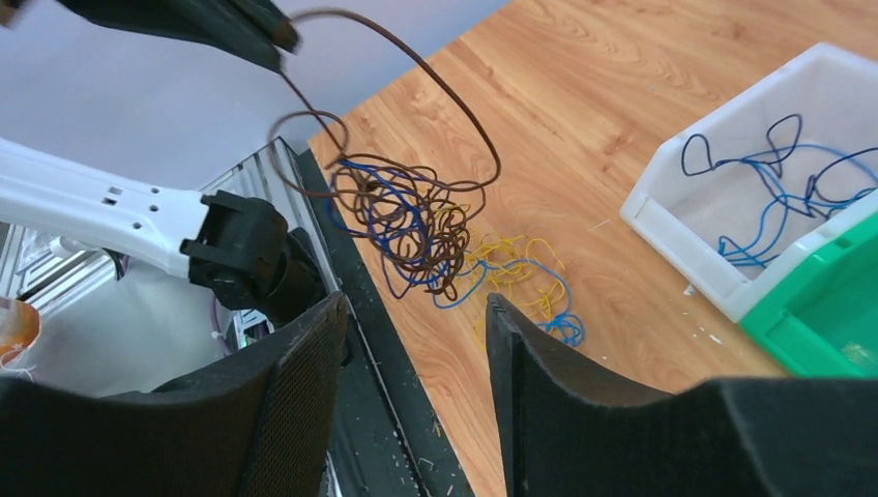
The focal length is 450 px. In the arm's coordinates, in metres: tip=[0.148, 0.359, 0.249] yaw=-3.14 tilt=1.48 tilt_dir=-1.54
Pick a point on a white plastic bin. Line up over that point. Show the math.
White plastic bin: pixel (721, 201)
Going straight down, the gripper lands at: (540, 443)
Offset right in the picture ≈ 0.177 m
Offset up in the picture ≈ 0.175 m
Picture right, in the arm's axes = (cos(yaw), sin(yaw)) = (cos(-3.14), sin(-3.14)) = (-1.000, -0.002)
Picture up, in the arm's axes = (-sin(yaw), cos(yaw)) = (0.002, -1.000)
Move = offset right × picture right + offset up × picture up = 0.177 × (-1.000, -0.002) + 0.175 × (0.002, -1.000) = (-0.177, -0.175) m
New position = tip + move = (0.148, 0.359) + (-0.177, -0.175) = (-0.029, 0.184) m
Distance to move = √((-0.177)² + (-0.175)²) = 0.249 m
Lined up before the move (within 0.02 m)? 0.249 ≥ 0.02, so no
